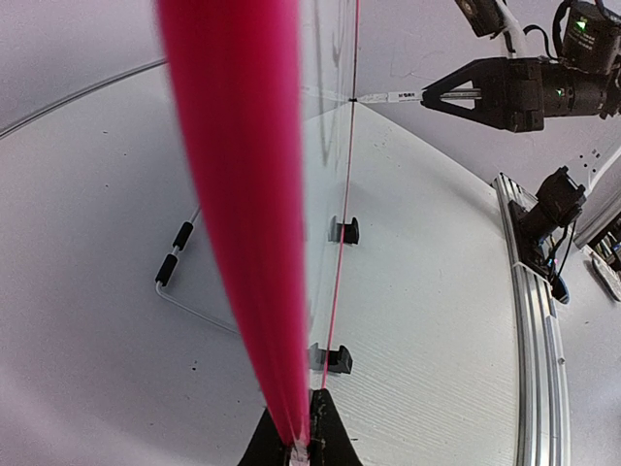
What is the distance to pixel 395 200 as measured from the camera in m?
0.46

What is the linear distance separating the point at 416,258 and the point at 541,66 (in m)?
0.26

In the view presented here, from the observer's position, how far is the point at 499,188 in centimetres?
64.5

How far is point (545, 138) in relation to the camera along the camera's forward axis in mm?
590

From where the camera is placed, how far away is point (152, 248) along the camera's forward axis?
0.28 meters

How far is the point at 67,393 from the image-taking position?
0.560ft

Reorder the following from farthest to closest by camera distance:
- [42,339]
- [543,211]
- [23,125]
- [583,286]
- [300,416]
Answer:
[583,286], [543,211], [23,125], [42,339], [300,416]

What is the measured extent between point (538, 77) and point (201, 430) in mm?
373

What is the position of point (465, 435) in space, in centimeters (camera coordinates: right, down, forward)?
(15.8, 20.1, 24.9)

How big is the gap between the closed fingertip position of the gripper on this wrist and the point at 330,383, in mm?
176

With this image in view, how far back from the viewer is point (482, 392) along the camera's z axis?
289 mm

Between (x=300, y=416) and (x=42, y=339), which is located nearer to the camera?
(x=300, y=416)

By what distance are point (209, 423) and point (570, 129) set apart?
2.744 feet

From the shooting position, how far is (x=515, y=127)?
0.23 metres

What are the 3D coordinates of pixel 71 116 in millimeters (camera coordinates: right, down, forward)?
(-307, -147, 348)

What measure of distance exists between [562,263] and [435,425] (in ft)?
1.68

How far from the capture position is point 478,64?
23.4 cm

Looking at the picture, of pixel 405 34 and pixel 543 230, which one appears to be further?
pixel 405 34

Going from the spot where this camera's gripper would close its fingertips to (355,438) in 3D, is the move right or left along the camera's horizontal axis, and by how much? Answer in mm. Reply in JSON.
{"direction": "right", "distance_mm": 42}

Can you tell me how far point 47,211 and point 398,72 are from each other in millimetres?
675

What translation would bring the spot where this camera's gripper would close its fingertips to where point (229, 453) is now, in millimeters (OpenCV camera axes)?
(-51, 105, 95)

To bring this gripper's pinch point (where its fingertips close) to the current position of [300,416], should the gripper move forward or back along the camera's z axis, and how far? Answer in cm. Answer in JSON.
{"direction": "back", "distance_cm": 3.3}

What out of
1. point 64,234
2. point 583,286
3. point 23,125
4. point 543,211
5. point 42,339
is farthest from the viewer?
point 583,286

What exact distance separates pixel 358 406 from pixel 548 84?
12.82 inches

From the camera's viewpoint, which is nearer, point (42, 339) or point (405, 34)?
point (42, 339)

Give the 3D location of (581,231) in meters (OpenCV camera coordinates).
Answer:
(0.726, 0.012, 0.646)

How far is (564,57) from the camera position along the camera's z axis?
212 millimetres
